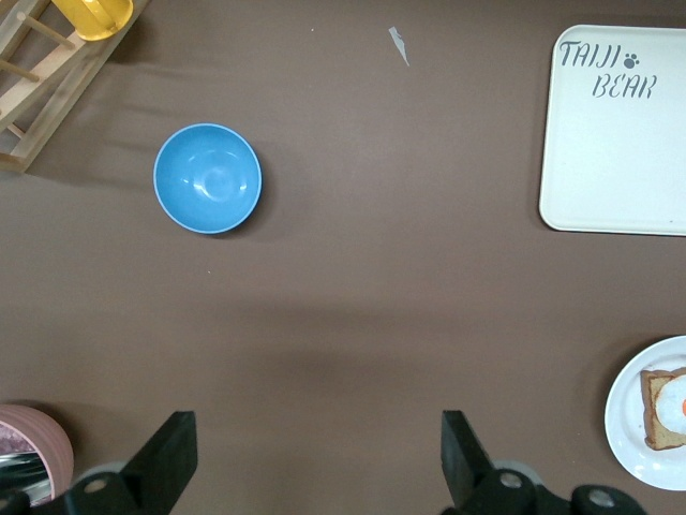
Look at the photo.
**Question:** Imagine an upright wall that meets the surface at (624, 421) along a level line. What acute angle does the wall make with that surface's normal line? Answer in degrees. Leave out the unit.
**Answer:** 21

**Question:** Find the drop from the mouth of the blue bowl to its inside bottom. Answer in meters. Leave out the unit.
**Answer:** 0.04

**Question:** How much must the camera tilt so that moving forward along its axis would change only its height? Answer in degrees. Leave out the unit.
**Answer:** 5

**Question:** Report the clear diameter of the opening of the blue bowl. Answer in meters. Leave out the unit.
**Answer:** 0.12

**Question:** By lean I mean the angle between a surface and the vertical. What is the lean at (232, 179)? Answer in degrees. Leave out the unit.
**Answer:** 80

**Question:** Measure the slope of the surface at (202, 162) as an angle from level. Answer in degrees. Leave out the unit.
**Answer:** 22

